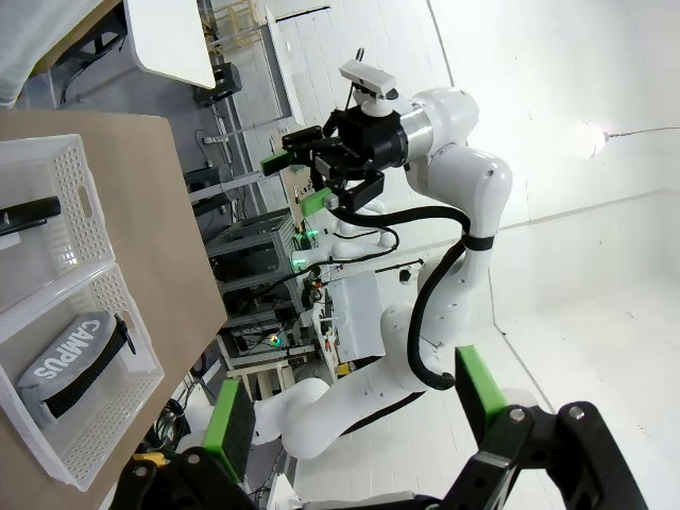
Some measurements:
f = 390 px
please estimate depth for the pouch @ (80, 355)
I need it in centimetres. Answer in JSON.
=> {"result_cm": 42.9}
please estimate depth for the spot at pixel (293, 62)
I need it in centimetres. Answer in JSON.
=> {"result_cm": 340.8}
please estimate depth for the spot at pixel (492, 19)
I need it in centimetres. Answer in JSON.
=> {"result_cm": 305.2}
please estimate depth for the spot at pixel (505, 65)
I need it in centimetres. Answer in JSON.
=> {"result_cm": 319.3}
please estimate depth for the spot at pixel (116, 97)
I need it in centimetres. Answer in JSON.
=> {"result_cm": 191.6}
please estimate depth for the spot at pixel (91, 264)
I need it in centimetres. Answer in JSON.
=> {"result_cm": 50.7}
